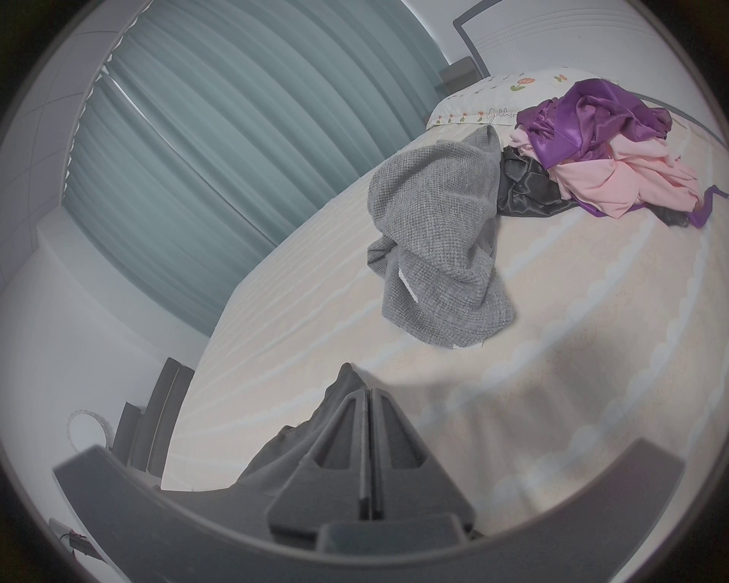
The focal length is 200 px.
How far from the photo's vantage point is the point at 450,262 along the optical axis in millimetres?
140

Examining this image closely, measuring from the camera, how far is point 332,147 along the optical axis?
1034mm

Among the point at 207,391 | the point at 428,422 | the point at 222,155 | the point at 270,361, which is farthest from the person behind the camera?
the point at 222,155

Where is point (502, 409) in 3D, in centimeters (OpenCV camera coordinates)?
(9.9, 8.4, 11.0)

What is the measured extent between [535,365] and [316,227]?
768 mm

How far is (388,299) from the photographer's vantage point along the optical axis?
7.97 inches

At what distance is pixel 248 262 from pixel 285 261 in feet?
3.278

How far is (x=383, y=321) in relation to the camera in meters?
0.233

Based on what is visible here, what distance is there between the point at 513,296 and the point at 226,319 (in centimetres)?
110.4

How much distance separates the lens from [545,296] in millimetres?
133

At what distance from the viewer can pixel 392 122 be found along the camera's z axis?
96.4cm

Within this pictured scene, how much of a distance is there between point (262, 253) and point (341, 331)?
1439 mm

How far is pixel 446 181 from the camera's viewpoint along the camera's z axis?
16.6cm

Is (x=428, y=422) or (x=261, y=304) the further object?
(x=261, y=304)

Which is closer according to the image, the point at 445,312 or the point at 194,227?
the point at 445,312

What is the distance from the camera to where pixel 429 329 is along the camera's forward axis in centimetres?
16.9

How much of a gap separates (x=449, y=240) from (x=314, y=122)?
1.291 m

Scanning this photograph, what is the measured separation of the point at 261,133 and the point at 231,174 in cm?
33.5

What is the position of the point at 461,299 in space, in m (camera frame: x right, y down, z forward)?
(0.073, 0.005, 0.140)

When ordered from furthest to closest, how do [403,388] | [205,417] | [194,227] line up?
[194,227] → [205,417] → [403,388]

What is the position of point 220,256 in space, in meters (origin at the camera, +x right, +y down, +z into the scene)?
(-1.201, -0.293, 1.404)

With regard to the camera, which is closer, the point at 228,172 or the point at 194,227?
the point at 228,172

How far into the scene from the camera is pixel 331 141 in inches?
39.72
